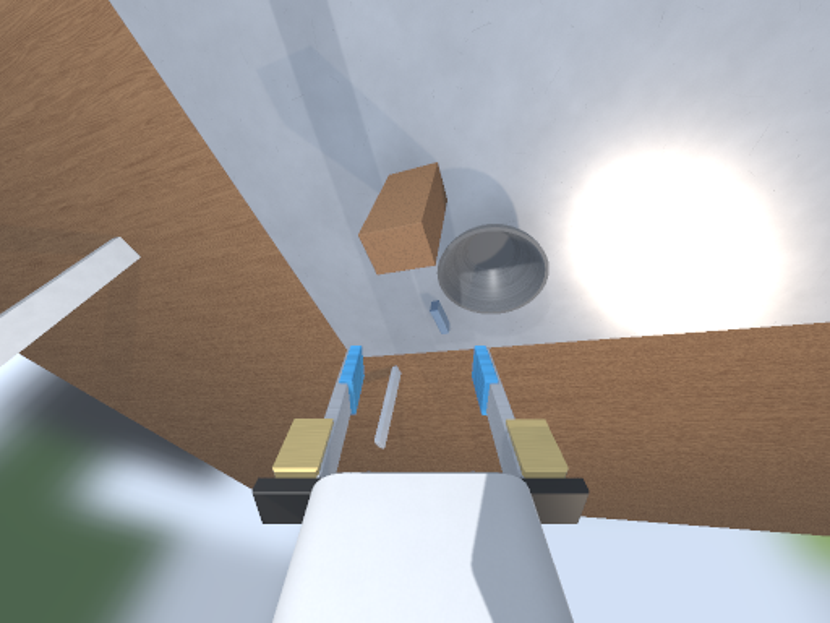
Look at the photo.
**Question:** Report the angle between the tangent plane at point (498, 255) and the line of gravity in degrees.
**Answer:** 89 degrees

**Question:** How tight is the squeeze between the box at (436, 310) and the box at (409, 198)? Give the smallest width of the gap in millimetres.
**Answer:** 151 mm

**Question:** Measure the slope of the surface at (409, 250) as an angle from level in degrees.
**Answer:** 0 degrees

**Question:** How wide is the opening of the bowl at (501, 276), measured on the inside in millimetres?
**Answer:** 118 mm

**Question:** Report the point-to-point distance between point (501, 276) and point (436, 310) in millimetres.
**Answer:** 105 mm

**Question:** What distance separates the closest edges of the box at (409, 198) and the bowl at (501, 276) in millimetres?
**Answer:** 23 mm

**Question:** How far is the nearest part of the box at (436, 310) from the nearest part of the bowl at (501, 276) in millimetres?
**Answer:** 59 mm

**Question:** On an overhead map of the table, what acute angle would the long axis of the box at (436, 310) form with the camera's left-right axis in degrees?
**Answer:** 67 degrees

